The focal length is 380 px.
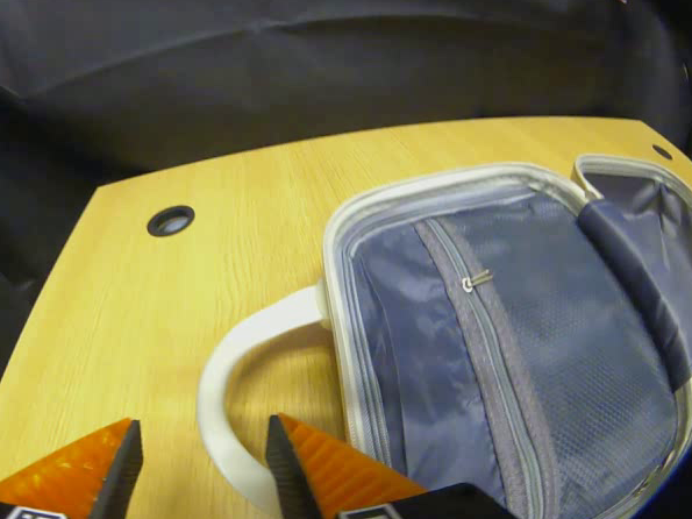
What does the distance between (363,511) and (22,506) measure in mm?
86

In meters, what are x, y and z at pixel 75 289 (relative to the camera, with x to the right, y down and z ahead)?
(-0.211, 0.027, 0.233)

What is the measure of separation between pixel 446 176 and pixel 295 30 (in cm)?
27.1

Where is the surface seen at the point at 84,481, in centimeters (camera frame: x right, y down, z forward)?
(-6.6, 7.3, 6.6)

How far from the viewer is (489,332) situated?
193mm

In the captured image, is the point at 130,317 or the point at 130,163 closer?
the point at 130,317

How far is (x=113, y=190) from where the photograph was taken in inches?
14.87

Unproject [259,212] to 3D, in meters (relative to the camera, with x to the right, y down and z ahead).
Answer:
(-0.075, -0.048, 0.318)

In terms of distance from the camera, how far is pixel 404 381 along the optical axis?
0.17m

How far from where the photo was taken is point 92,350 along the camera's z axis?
7.40 inches

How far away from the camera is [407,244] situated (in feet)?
0.78

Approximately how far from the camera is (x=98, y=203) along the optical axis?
35.3 centimetres

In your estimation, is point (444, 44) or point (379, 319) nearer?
point (379, 319)

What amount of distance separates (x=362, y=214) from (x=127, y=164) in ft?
1.14

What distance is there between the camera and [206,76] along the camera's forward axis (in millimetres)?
354

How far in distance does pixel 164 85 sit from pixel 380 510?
45.4cm

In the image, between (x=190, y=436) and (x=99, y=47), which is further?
(x=99, y=47)

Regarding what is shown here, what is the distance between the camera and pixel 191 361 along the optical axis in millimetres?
190

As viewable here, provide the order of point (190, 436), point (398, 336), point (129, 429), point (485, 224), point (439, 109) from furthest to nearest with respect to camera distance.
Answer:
point (439, 109)
point (485, 224)
point (398, 336)
point (190, 436)
point (129, 429)

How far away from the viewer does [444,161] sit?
1.300 feet

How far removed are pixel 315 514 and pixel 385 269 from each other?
0.546ft

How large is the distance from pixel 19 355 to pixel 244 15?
17.21 inches

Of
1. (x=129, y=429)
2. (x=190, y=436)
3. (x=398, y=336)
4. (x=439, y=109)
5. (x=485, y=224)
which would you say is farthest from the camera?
(x=439, y=109)
